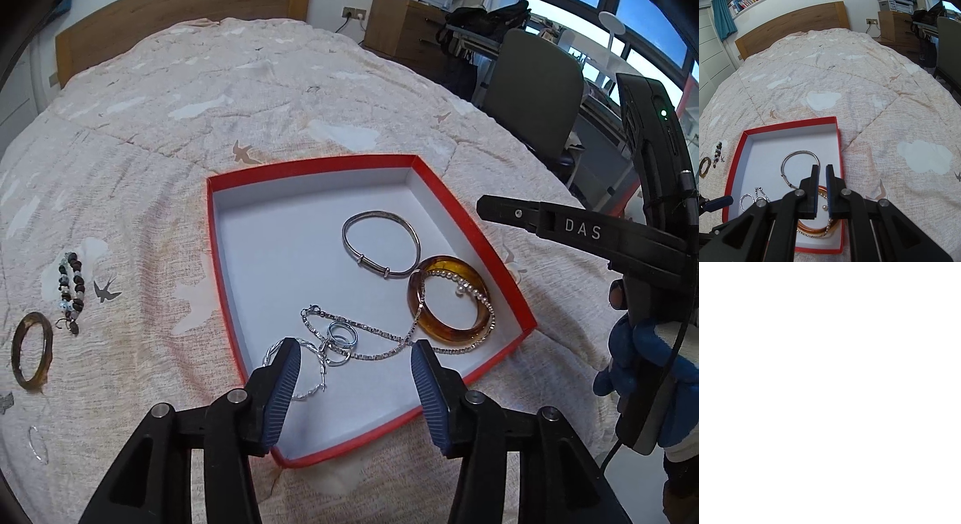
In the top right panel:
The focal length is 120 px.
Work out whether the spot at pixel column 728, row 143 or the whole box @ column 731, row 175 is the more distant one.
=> The spot at pixel column 728, row 143
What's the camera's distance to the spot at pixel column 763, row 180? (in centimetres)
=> ~19.0 centimetres
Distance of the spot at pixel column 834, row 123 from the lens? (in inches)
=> ~8.5 inches
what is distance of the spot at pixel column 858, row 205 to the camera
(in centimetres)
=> ~6.5 centimetres
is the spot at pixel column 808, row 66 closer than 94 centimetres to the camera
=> Yes
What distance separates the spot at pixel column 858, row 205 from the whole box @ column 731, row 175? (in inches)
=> ~9.2 inches
